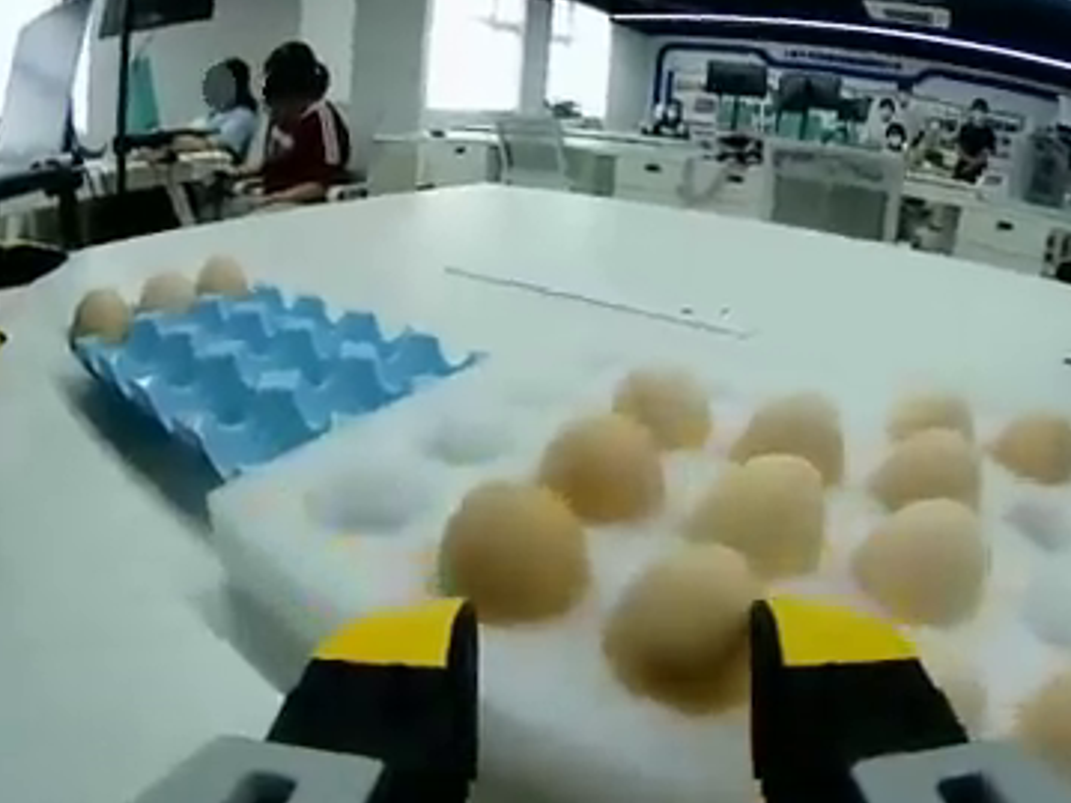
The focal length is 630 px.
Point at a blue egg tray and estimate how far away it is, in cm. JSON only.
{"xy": [278, 377], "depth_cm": 24.3}
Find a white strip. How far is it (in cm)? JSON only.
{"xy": [696, 19], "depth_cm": 596.7}
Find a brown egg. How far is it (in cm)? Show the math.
Location: (601, 467)
Edge pixels: (542, 479), (659, 460)
Size in pixels = sqrt((659 - 542)^2 + (479 - 460)^2) = 119 px
Physical size ≈ 3.7 cm
Depth = focal length * physical size / size in pixels = 630 * 3.7 / 119 = 19.6 cm
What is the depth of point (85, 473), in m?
0.205
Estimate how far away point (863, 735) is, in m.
0.063
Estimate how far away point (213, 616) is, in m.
0.154
